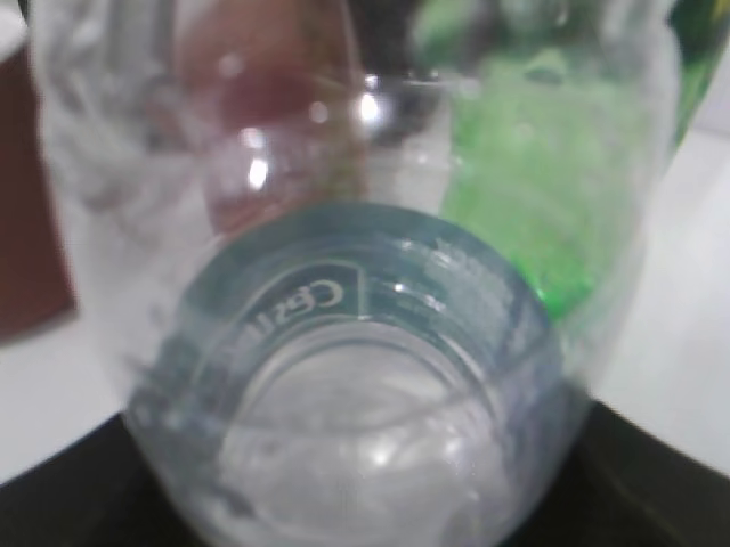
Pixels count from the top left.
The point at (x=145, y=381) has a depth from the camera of 16 centimetres.
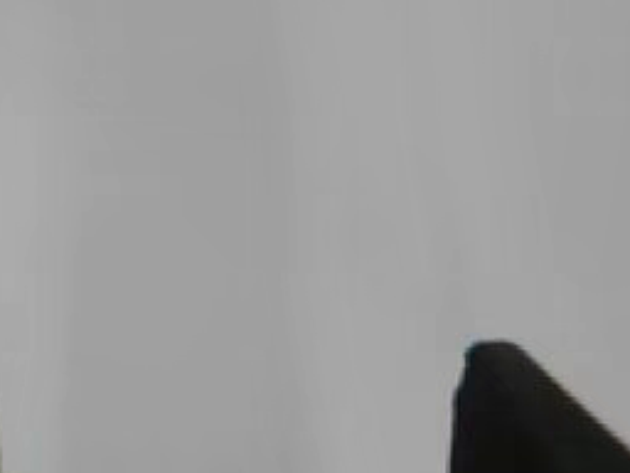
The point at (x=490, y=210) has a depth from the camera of 35 centimetres.
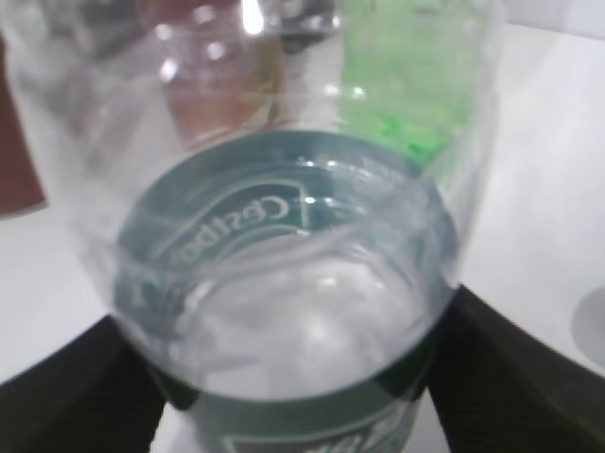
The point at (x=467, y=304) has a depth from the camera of 10 centimetres.
